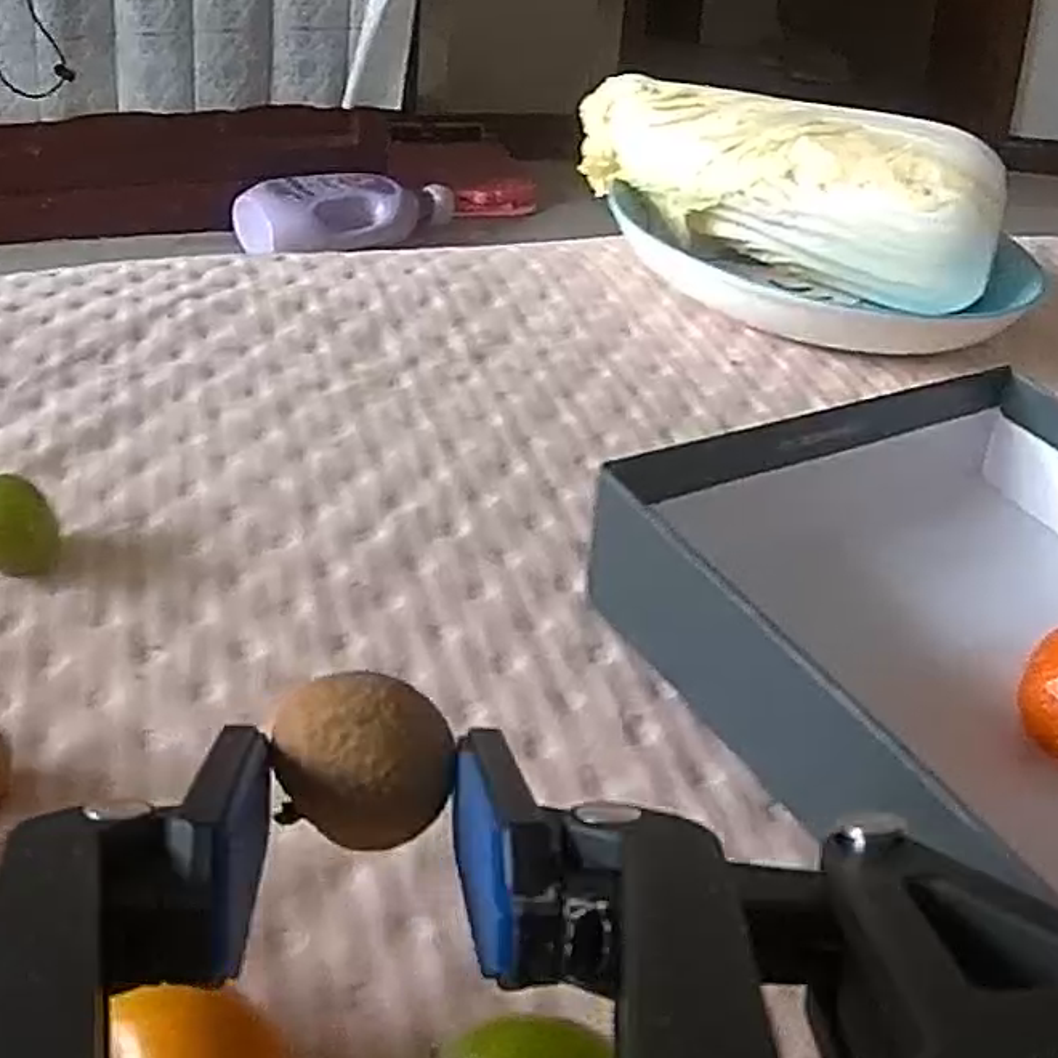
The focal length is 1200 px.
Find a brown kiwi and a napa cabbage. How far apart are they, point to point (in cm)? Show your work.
Brown kiwi: pixel (358, 755), depth: about 14.9 cm
Napa cabbage: pixel (791, 188), depth: about 47.2 cm
Difference in the image plane: about 24.0 cm
Depth difference = 47.2 - 14.9 = 32.3 cm
Distance = sqrt(difference in the image plane^2 + depth difference^2) = sqrt(24.0^2 + 32.3^2) = 40.2 cm
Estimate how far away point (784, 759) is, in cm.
25.0
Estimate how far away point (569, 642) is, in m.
0.307
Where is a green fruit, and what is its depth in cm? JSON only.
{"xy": [526, 1049], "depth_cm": 18.1}
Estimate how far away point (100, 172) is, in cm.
169.8
